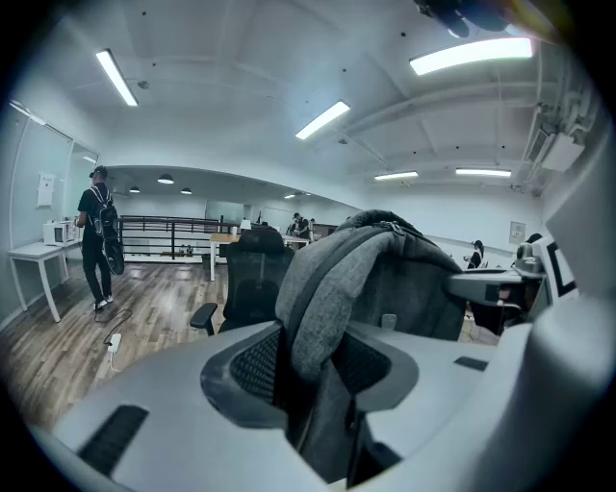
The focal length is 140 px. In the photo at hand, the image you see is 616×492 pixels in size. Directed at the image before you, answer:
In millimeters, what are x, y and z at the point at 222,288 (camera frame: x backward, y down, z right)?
(-2301, 736, -1524)

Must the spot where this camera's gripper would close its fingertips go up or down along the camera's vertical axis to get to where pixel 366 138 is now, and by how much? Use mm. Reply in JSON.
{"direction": "up", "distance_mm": 2919}

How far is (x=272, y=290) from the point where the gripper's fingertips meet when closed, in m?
1.097

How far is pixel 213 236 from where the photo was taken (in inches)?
107.84

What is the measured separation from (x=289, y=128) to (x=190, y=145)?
2556 mm

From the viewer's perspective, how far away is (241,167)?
10.710 feet

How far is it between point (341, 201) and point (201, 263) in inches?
197.11

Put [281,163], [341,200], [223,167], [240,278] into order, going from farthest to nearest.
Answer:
[341,200], [281,163], [223,167], [240,278]

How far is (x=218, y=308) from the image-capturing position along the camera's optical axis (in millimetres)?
1721

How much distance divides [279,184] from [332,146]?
1.964 metres

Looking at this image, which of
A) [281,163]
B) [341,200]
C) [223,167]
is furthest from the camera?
[341,200]

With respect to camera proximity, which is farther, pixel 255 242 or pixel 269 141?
pixel 269 141

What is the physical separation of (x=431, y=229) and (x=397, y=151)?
2.650 meters

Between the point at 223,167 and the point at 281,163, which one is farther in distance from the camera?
the point at 281,163

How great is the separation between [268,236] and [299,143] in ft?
13.701

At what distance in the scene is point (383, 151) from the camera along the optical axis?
136.97 inches

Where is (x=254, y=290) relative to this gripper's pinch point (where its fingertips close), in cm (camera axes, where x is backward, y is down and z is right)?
(-96.9, 28.9, -43.6)

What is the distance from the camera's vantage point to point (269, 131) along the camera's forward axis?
10.995 ft

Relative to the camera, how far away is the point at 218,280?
261.2cm

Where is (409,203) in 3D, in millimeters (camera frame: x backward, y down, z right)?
(-4416, -1570, 3558)

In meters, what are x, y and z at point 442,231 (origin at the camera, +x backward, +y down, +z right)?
(-3.586, -0.513, 4.176)

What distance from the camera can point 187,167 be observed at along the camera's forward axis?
2562 millimetres

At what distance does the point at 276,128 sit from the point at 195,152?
7.210 ft

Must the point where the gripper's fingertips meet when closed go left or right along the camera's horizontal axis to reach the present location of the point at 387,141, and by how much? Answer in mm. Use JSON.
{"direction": "right", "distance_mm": 2053}

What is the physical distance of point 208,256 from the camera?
304.4 centimetres

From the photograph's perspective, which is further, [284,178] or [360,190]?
[360,190]

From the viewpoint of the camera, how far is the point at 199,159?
8.737 feet
